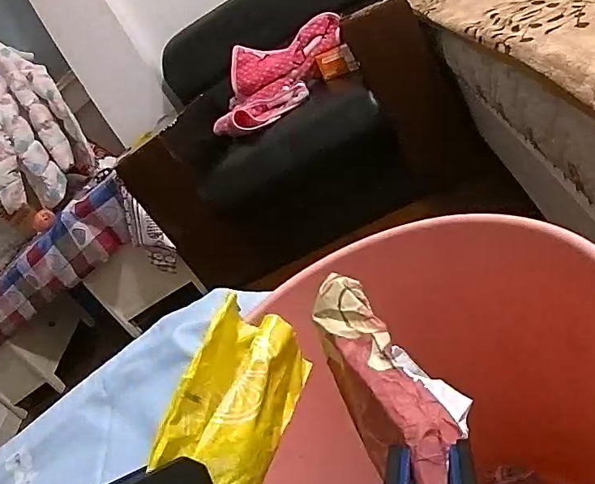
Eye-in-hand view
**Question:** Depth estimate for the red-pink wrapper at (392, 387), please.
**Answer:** Approx. 125 mm

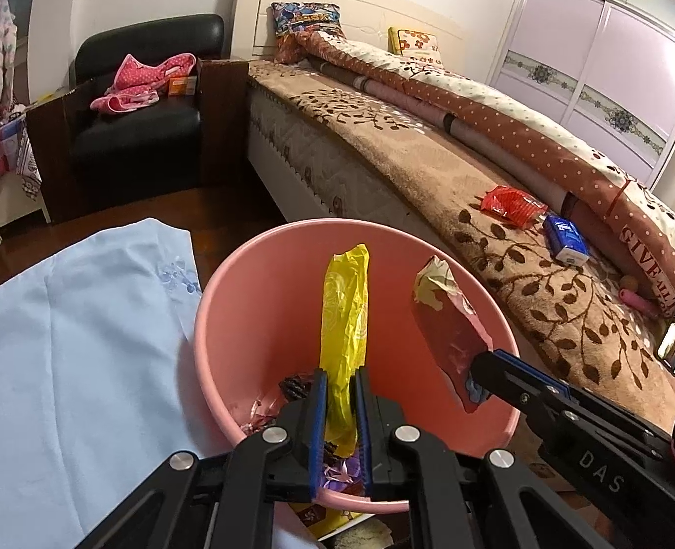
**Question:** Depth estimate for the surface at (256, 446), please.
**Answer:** Approx. 71 mm

